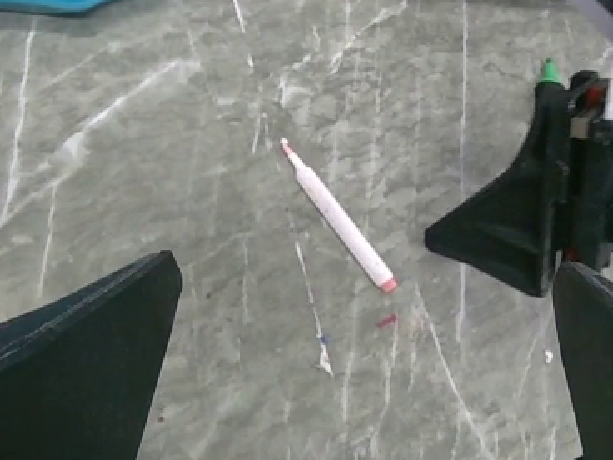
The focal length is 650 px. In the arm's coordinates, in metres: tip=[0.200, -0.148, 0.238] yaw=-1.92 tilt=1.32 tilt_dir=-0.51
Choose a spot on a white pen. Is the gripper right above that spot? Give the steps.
White pen: at (320, 195)
Going straight down, the gripper lands at: (139, 374)
Gap right in the image ≈ 0.090 m
Gap up in the image ≈ 0.115 m
Image right, in the arm's axes = (cos(yaw), sin(yaw)) = (cos(-1.92), sin(-1.92)) = (-0.342, -0.940)
Image up, in the arm's axes = (-sin(yaw), cos(yaw)) = (0.940, -0.342)
Move = gap right × image right + gap up × image up = 0.090 × (-0.342, -0.940) + 0.115 × (0.940, -0.342) = (0.077, -0.124) m
New position = tip + move = (0.200, -0.148) + (0.077, -0.124) = (0.277, -0.272) m
Distance to move = √(0.077² + (-0.124)²) = 0.146 m
Lined up (within 0.02 m)? 0.146 ≥ 0.02, so no
